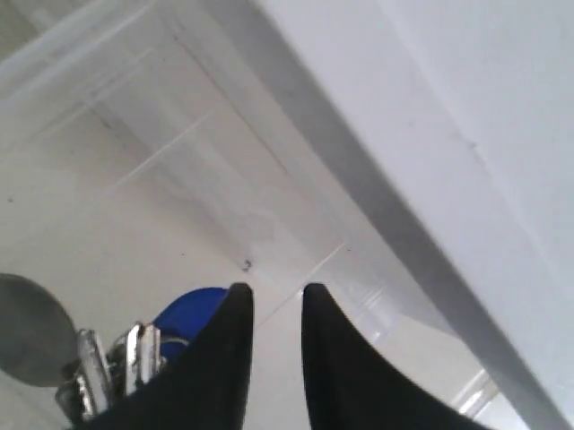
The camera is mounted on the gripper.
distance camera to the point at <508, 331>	10 cm
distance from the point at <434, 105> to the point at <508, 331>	5 cm
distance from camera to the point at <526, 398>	11 cm
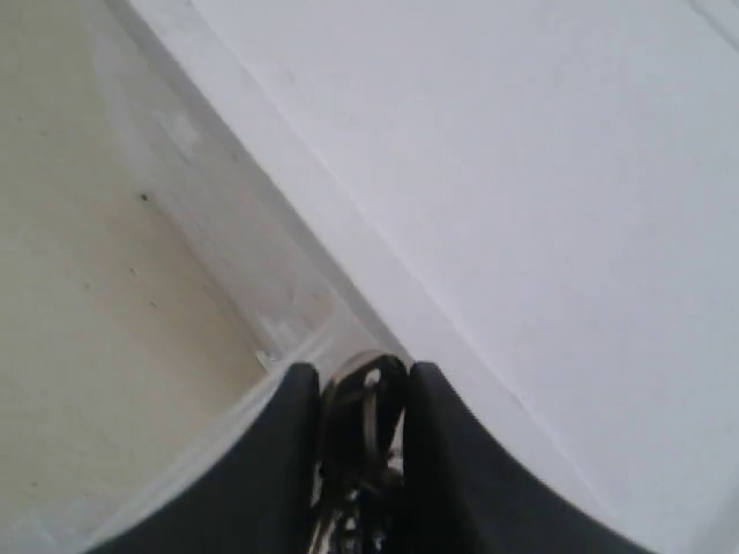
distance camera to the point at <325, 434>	9 cm
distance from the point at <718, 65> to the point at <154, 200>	36 cm
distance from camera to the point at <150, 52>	22 cm
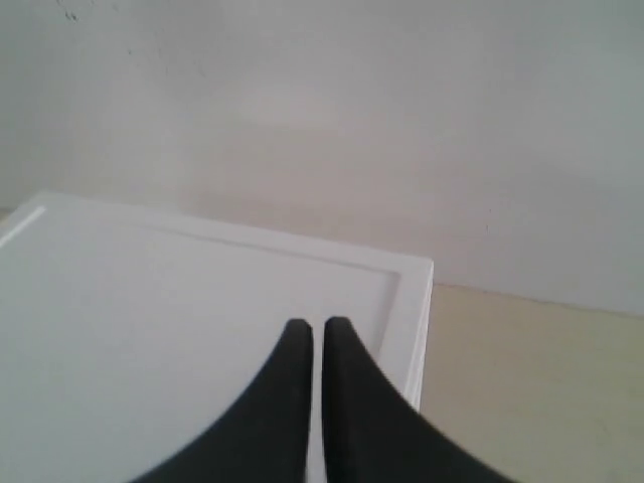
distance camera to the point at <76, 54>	59 cm
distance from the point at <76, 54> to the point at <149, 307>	40 cm
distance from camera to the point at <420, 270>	34 cm
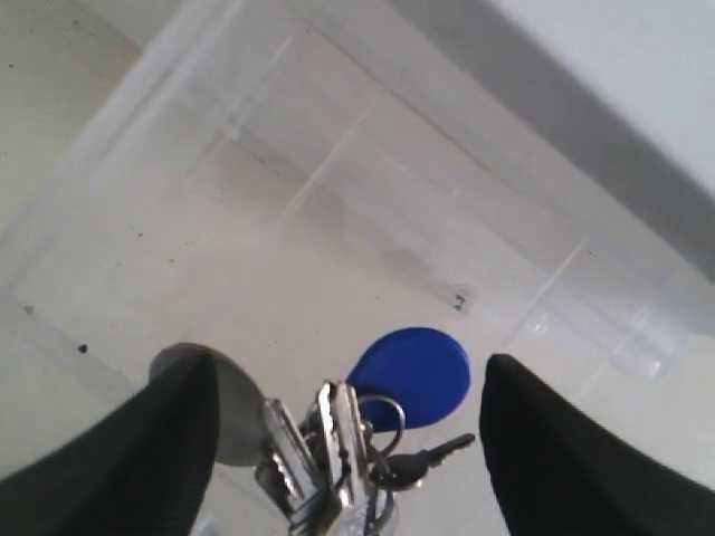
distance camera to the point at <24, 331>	26 cm
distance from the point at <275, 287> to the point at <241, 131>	8 cm
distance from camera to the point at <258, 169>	28 cm
